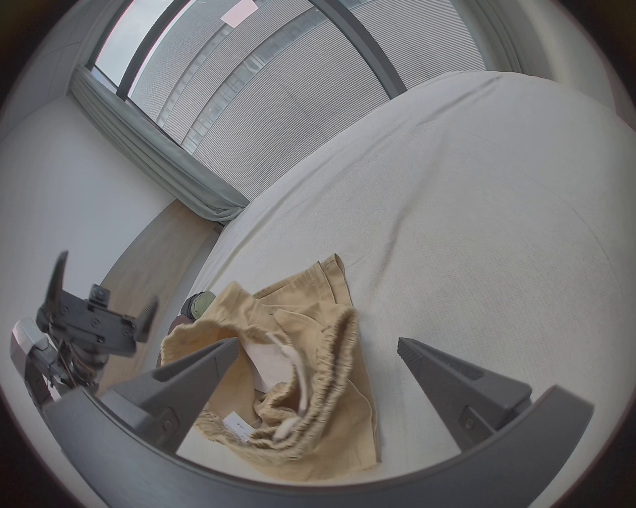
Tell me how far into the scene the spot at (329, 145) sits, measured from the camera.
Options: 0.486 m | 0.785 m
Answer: 0.785 m
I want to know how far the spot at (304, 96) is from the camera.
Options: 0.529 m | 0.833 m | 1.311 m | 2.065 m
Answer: 0.833 m
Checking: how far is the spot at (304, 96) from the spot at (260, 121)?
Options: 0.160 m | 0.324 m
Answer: 0.324 m
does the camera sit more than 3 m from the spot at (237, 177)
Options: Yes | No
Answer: No
